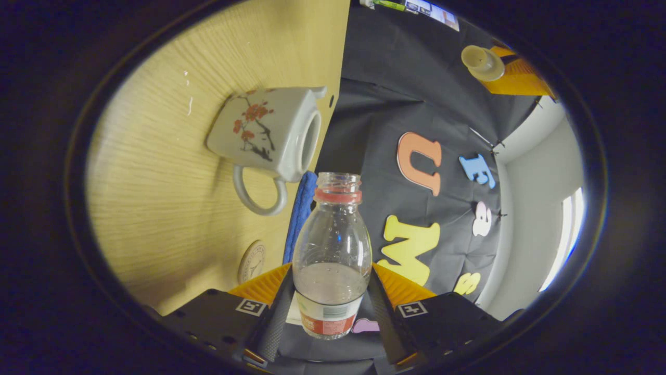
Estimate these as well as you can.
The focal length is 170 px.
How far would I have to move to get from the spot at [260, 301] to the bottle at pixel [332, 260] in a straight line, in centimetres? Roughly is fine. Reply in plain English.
Roughly 6 centimetres in a straight line.
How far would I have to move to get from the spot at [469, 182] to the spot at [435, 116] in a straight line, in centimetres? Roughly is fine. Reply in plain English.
Roughly 55 centimetres in a straight line.
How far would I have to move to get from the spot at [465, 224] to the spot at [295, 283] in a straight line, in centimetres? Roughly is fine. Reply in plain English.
Roughly 105 centimetres in a straight line.
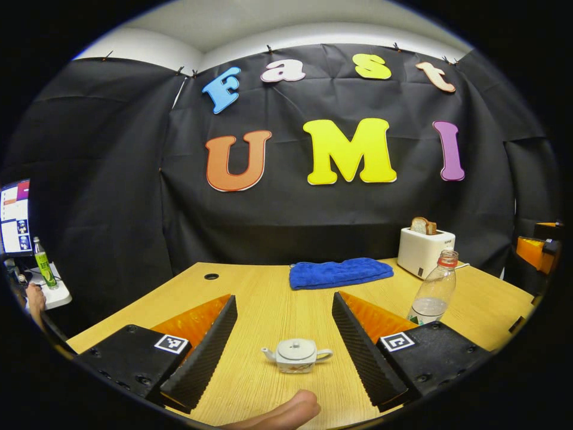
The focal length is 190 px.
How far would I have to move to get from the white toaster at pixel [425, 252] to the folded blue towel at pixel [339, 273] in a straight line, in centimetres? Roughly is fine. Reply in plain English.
Roughly 28 centimetres in a straight line.
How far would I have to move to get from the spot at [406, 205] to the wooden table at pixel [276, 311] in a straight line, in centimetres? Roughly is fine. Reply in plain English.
Roughly 61 centimetres in a straight line.
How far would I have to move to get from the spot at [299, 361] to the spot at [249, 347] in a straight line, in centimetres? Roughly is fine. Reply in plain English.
Roughly 15 centimetres in a straight line.
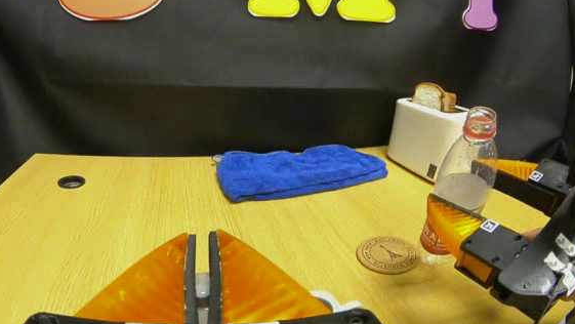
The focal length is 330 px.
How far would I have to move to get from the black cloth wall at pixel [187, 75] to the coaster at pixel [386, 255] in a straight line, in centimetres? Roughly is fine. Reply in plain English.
Roughly 52 centimetres in a straight line.
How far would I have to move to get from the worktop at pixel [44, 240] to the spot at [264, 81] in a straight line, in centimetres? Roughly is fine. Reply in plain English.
Roughly 53 centimetres in a straight line.
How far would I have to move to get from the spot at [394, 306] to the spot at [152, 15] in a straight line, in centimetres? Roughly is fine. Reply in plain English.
Roughly 70 centimetres in a straight line.
